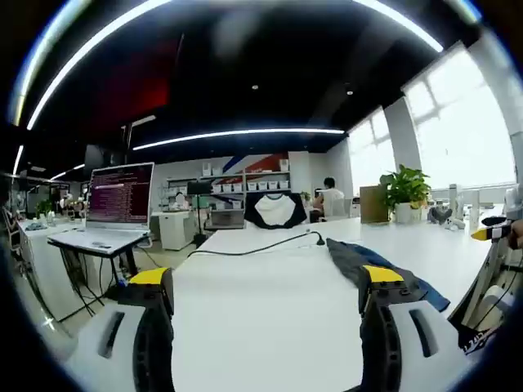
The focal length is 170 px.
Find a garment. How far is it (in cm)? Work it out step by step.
Position in the image: (282, 211)
Edge pixels: (245, 211), (304, 211)
Apparent span = 304 − 245 = 59 px
Actual span ≈ 46.1 cm
Depth = focal length × actual span ÷ apparent span = 170 × 46.1 ÷ 59 = 132.8 cm
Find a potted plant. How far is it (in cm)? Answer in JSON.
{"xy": [407, 188], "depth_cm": 77.6}
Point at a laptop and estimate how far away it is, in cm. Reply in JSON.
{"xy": [126, 195], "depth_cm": 46.3}
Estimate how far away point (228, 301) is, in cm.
29.7
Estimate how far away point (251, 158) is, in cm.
566.7
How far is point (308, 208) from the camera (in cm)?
335.4
